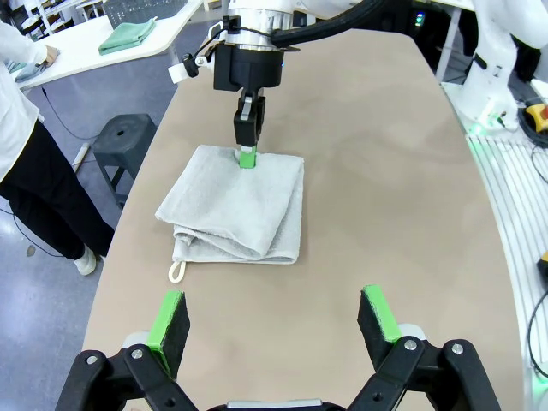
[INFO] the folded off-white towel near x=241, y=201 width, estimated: 7.7 in
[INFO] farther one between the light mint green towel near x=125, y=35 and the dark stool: the dark stool
